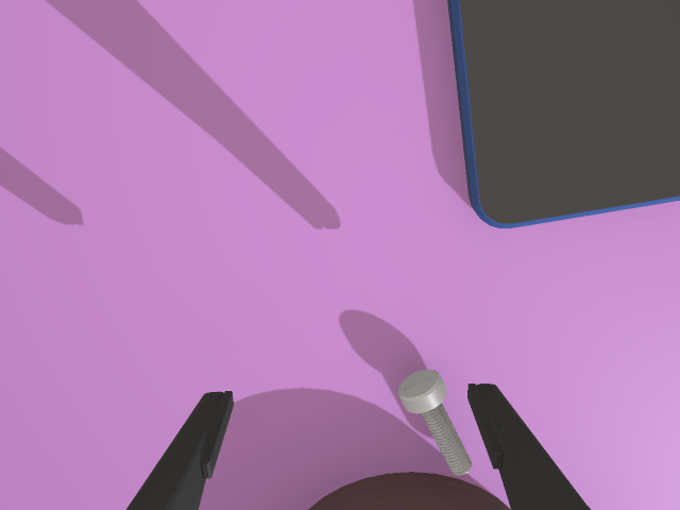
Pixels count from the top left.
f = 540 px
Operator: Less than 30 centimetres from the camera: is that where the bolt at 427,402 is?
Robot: Yes.
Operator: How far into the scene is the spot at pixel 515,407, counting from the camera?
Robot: 18.8 centimetres.
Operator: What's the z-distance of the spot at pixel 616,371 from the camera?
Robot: 18.2 centimetres.
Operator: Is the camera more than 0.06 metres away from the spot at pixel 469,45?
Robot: Yes.
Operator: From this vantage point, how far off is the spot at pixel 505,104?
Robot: 14.6 centimetres.
